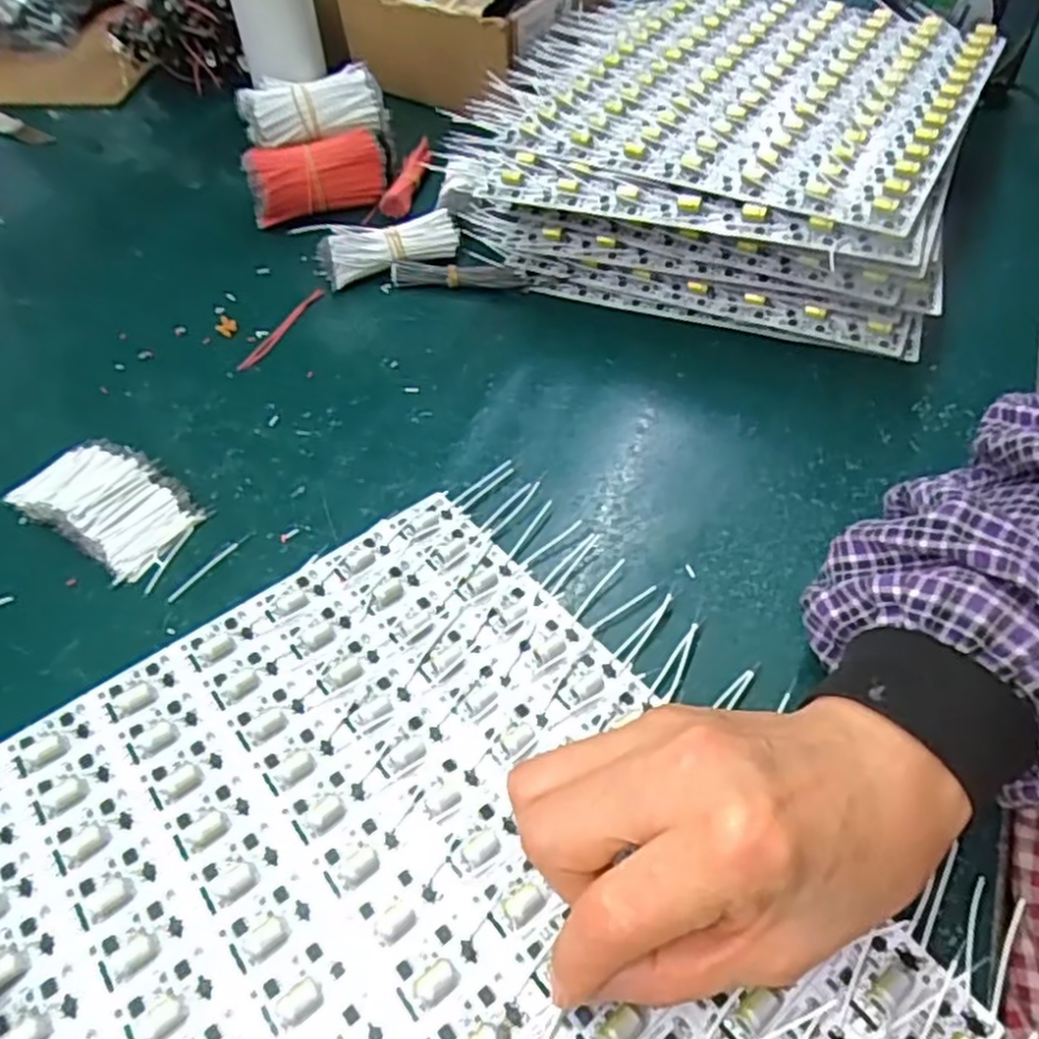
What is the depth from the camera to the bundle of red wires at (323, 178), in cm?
54.8
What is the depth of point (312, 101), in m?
0.53
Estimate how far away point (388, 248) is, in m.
0.50
